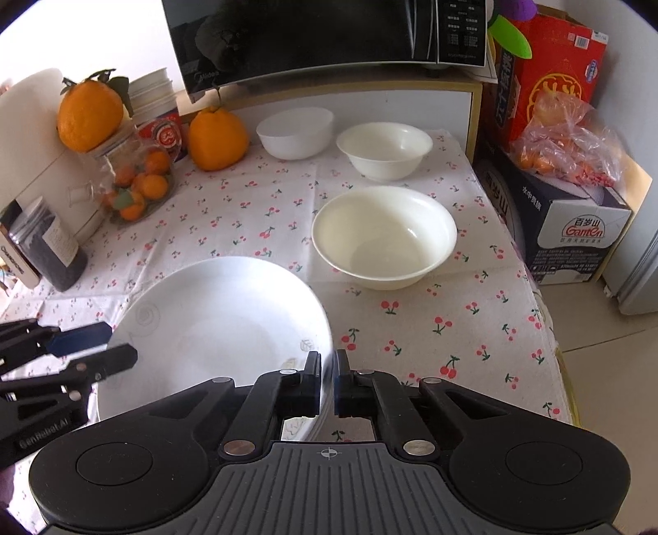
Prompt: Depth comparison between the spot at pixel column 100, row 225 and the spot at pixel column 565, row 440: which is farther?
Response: The spot at pixel column 100, row 225 is further away.

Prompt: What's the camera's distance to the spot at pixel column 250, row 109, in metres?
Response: Looks like 0.430 m.

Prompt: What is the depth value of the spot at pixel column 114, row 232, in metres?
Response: Roughly 0.359 m.

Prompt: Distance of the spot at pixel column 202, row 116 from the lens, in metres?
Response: Approximately 0.361 m.

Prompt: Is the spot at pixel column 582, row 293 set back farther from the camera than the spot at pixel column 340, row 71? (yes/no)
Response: yes

